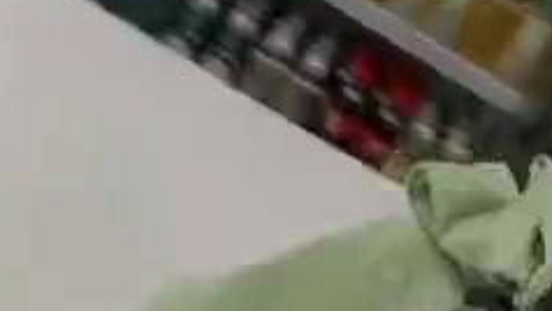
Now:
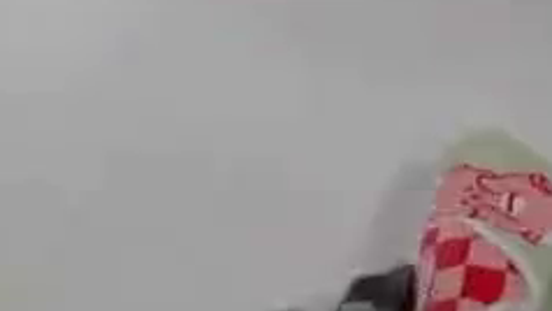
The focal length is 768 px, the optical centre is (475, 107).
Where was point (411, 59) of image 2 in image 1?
[221, 284]
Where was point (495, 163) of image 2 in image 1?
out of view
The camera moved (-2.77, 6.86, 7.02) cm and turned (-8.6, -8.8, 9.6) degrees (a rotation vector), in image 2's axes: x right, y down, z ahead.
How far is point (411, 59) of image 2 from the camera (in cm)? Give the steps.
In image 1: (221, 284)
Lens distortion: small
With the camera's turn undone = (221, 284) rotated by (8.6, 8.8, -9.6) degrees = (372, 190)
Parallax in y = 190 - 59 = 131 px
Pixels from centre = 190 - 107 = 83 px
Depth = (focal length * move down - pixels from centre * move ahead) / parallax = (768 * 6.86 - 83 * 7.02) / 131 = (5268.48 - 582.66) / 131 = 4685.82 / 131 = 35.8 cm
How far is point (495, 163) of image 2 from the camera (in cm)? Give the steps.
In image 1: out of view, so can't triangulate
Estimated depth ≈ 30.6 cm
